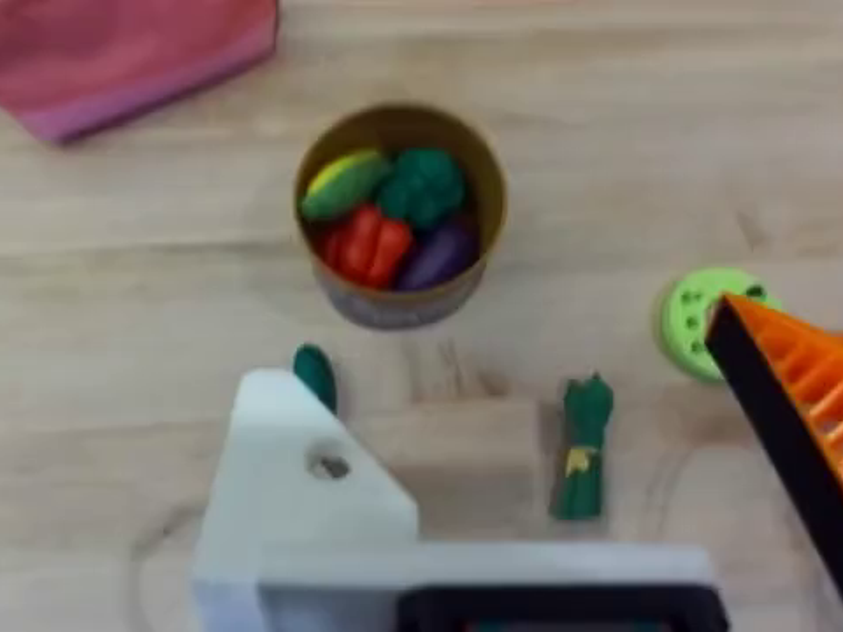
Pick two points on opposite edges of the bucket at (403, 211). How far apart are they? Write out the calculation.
Real size ≈ 15.4 cm
Opposite edges: (365, 110), (442, 316)
Size in pixels = √((442 - 365)² + (316 - 110)²) = 220 px
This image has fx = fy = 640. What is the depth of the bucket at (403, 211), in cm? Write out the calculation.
Distance = focal length × real size / size in pixels = 640 × 15.4 / 220 = 44.8 cm
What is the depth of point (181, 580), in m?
0.430
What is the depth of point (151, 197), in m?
0.529
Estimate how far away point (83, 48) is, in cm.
49.6
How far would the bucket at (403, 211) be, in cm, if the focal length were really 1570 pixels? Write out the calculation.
Distance = focal length × real size / size in pixels = 1570 × 15.4 / 220 = 109.9 cm
